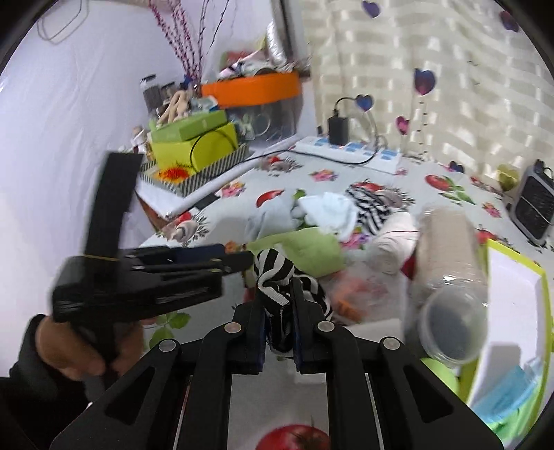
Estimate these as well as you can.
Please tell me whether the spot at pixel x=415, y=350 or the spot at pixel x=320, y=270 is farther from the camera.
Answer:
The spot at pixel x=320, y=270.
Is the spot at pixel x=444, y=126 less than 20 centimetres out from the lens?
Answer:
No.
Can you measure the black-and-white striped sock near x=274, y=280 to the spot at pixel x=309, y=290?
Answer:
2.4 centimetres.
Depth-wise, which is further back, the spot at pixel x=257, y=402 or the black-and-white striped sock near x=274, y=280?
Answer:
The spot at pixel x=257, y=402.
